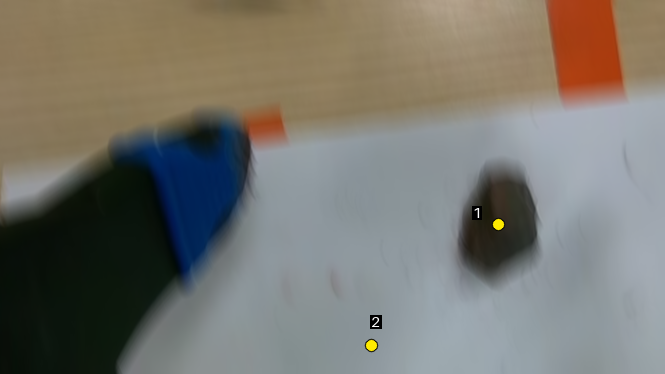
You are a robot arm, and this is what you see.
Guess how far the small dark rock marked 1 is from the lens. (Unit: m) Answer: 0.135
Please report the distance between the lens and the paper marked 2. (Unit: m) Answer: 0.153
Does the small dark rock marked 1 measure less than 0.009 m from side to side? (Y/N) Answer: N
